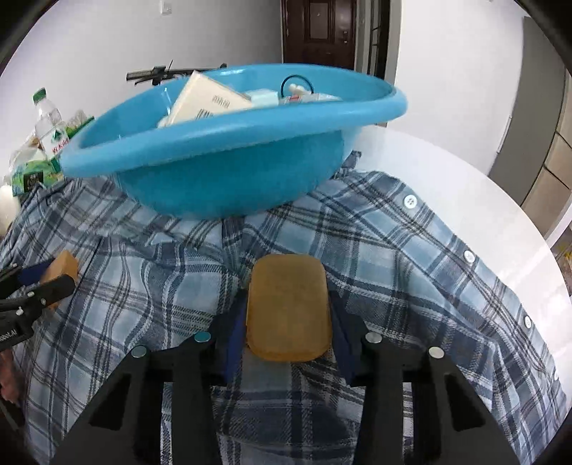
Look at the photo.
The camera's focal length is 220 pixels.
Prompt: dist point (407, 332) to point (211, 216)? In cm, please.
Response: 15.7 centimetres

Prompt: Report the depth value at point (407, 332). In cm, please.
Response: 10.9 centimetres

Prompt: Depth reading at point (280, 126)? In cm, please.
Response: 7.4 centimetres

